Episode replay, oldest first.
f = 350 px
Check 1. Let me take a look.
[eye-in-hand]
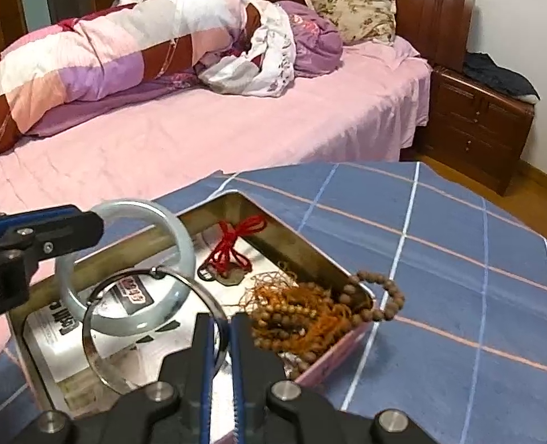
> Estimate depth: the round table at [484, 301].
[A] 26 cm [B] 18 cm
[A] 26 cm
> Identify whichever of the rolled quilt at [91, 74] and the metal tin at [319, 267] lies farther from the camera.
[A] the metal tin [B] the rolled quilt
[B] the rolled quilt
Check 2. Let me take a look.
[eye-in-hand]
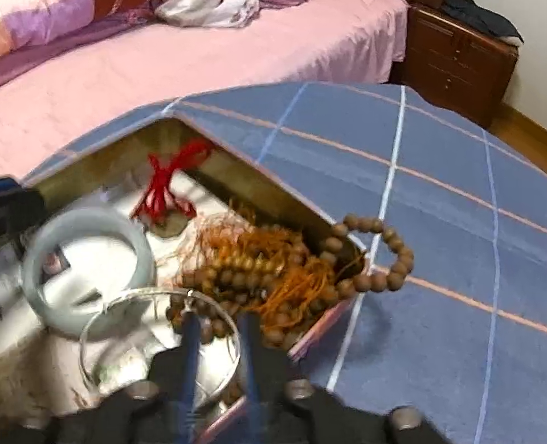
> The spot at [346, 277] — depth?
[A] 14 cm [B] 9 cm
[A] 14 cm
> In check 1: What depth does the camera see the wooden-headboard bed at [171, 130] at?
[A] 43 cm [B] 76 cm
[B] 76 cm
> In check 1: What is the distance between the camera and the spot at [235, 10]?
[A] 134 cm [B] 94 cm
[B] 94 cm
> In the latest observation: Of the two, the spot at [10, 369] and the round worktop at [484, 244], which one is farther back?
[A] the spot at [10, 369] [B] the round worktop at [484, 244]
[B] the round worktop at [484, 244]
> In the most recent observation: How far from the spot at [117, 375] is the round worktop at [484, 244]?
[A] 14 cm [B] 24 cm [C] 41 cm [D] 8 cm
[B] 24 cm
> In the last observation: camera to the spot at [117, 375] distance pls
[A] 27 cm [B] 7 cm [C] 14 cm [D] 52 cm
[C] 14 cm
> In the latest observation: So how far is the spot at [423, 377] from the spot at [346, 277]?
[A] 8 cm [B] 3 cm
[A] 8 cm
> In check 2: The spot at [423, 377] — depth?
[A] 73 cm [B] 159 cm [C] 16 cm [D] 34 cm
[C] 16 cm
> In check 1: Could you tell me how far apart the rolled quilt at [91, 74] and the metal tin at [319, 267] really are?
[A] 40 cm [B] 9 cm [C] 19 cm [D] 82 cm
[D] 82 cm
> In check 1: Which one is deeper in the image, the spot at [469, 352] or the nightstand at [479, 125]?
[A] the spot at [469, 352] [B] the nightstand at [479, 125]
[B] the nightstand at [479, 125]
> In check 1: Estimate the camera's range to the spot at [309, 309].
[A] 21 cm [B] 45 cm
[A] 21 cm
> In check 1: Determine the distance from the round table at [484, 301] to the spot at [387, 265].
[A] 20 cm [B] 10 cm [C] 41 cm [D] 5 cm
[B] 10 cm
